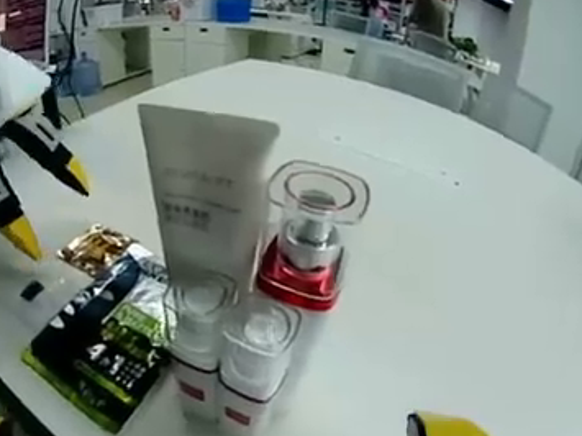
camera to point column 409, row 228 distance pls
0.415 metres or so.

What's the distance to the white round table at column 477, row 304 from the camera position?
Estimated at 0.330 metres.

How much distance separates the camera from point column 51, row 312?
About 0.238 metres.

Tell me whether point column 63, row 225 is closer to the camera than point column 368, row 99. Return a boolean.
True

